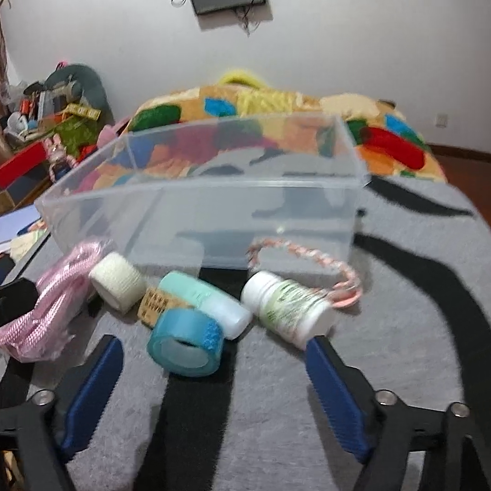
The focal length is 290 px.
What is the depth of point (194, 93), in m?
0.76
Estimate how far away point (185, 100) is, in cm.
72.2
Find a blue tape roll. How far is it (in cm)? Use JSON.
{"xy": [185, 343], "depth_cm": 13.8}
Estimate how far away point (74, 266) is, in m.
0.19
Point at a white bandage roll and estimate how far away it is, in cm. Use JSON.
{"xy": [117, 280], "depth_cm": 18.1}
